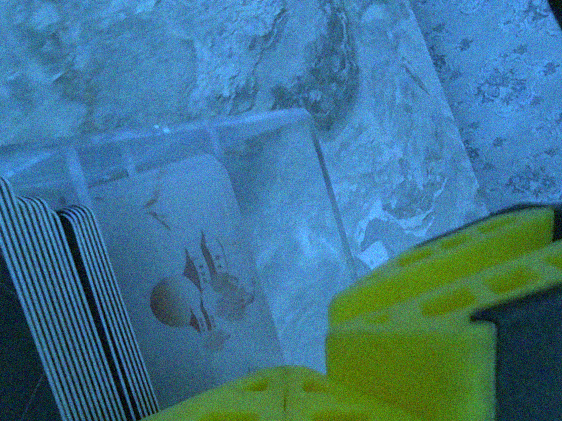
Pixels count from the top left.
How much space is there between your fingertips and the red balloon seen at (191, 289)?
0.072 m.
